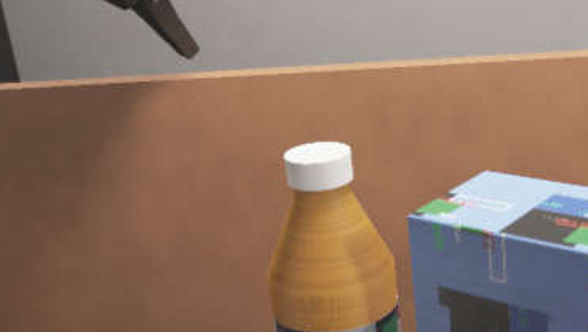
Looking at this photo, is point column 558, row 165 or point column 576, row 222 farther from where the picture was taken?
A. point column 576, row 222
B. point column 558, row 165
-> B
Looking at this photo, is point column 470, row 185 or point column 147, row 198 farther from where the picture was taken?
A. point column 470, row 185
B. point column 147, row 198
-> B
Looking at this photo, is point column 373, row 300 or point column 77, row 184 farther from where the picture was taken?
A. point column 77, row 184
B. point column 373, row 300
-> A
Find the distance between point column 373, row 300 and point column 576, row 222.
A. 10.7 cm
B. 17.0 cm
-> A
